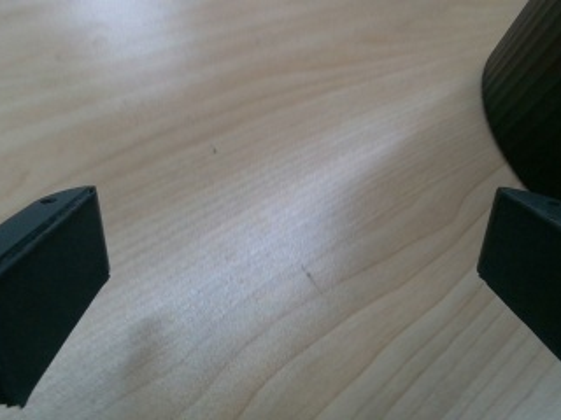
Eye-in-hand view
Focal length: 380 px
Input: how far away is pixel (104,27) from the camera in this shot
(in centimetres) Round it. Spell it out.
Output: Twenty centimetres
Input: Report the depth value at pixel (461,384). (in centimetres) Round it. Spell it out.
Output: Fourteen centimetres
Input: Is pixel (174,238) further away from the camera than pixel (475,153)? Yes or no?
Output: No
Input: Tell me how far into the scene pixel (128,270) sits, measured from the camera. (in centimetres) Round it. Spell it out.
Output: Fourteen centimetres
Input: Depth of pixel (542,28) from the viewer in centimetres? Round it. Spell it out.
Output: Eighteen centimetres
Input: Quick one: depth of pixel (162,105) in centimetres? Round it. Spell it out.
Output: Eighteen centimetres
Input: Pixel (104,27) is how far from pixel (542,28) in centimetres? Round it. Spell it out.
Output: Twenty-two centimetres
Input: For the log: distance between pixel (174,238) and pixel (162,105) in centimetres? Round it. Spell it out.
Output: Seven centimetres
